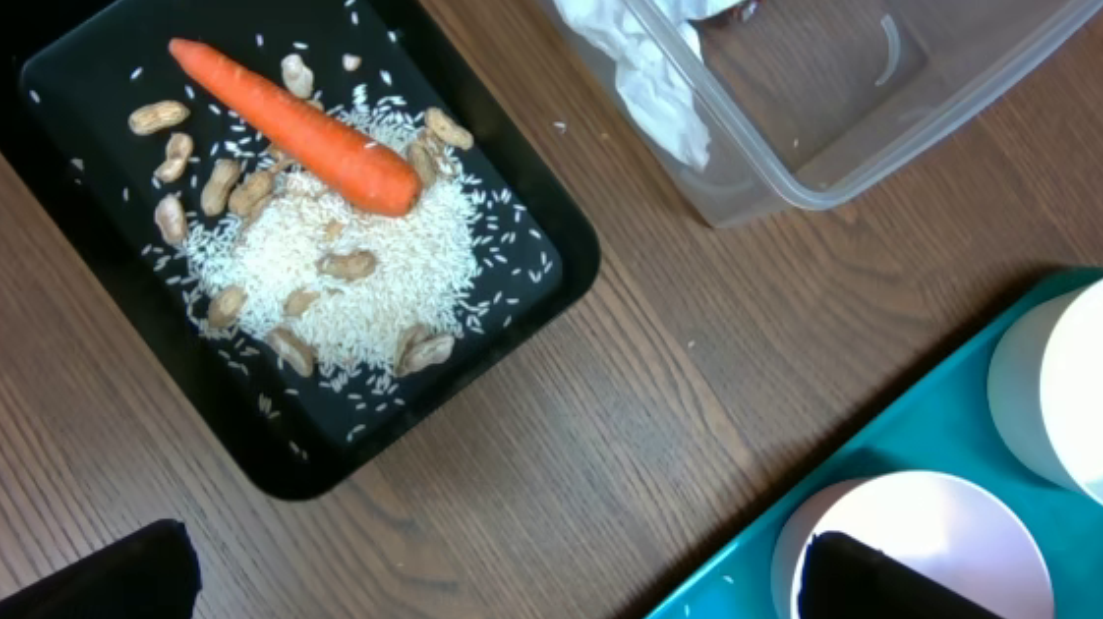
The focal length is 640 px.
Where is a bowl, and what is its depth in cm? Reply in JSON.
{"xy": [921, 515], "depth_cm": 30.6}
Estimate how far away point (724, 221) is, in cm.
32.2
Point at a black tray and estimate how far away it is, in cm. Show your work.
Location: (2, 22)
Opposite edges: (98, 276), (432, 23)
Span in pixels = √((432 − 98)² + (276 − 23)²) = 419 px
True span ≈ 19.2 cm
Depth = focal length × true span / span in pixels = 640 × 19.2 / 419 = 29.3 cm
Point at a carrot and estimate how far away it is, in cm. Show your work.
Location: (362, 169)
Opposite edges: (184, 70), (415, 201)
Span in pixels = √((415 − 184)² + (201 − 70)²) = 266 px
True span ≈ 12.5 cm
Depth = focal length × true span / span in pixels = 640 × 12.5 / 266 = 30.1 cm
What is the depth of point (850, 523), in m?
0.31
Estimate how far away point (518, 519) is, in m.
0.32
